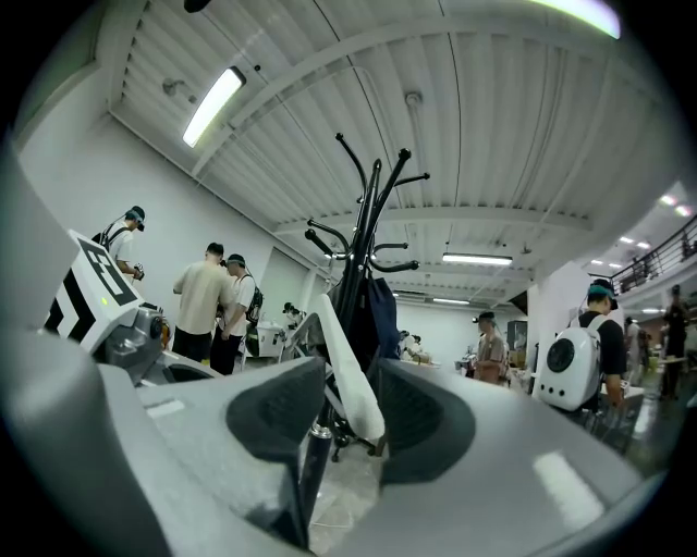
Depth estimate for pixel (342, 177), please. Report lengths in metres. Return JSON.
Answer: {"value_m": 1.97}
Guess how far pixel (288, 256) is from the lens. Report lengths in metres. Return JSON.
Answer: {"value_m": 4.04}
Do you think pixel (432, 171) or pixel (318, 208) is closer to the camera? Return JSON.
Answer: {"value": "pixel (432, 171)"}
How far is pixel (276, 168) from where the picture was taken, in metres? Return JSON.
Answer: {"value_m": 1.94}
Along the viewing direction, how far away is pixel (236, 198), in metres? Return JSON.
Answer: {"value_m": 2.58}
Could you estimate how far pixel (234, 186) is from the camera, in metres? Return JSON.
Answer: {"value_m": 2.37}
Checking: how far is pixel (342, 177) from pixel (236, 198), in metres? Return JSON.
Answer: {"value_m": 2.15}
